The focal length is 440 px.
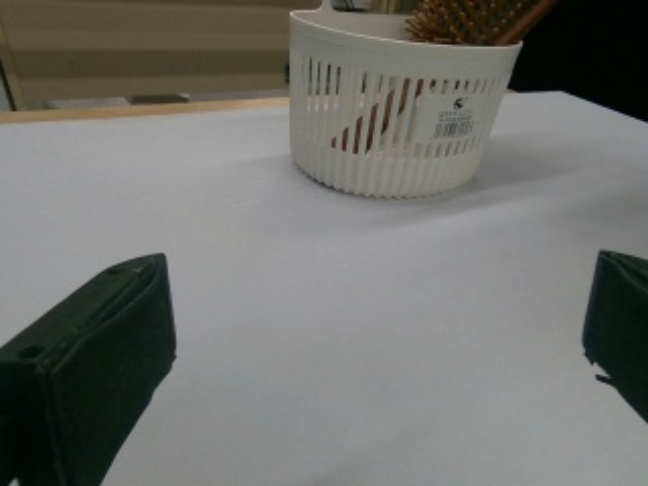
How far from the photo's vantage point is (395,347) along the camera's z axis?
19.1cm

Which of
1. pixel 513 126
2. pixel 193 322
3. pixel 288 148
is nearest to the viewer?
pixel 193 322

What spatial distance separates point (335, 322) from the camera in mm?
200

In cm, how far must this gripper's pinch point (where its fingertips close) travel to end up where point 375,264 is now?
12.8

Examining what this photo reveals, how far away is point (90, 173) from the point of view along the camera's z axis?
29.8 cm

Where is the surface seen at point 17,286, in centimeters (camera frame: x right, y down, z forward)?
(-14.0, 2.0, 20.2)

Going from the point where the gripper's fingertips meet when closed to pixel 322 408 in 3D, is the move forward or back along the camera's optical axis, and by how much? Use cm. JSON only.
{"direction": "forward", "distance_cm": 4.9}

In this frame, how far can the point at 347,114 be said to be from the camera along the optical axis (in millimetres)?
270

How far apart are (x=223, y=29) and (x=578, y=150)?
1226 millimetres

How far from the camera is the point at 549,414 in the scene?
168 millimetres

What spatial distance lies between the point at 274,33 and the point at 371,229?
1.36m

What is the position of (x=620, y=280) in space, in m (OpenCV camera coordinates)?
(0.055, 0.007, 0.080)

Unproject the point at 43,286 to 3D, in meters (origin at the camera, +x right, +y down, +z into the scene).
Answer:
(-0.129, 0.020, 0.203)

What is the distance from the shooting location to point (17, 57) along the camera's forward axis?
116.0cm

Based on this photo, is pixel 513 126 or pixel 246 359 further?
pixel 513 126

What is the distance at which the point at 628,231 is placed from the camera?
11.61 inches

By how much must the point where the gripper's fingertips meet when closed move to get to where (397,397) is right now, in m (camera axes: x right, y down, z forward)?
(0.017, 0.052, 0.056)

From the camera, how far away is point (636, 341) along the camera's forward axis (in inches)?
3.04

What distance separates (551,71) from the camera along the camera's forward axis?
1072mm

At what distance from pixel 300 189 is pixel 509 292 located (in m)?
0.15

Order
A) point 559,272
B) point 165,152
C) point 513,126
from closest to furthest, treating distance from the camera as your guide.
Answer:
point 559,272 < point 165,152 < point 513,126

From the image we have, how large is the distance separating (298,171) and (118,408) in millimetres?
273

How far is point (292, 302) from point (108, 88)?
1351mm

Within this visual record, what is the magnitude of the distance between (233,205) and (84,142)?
0.15 metres

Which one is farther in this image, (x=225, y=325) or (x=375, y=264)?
(x=375, y=264)

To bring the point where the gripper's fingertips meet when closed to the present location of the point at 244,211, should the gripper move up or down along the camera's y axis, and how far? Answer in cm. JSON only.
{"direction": "up", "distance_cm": 2.7}

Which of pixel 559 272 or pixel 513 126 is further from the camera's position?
pixel 513 126
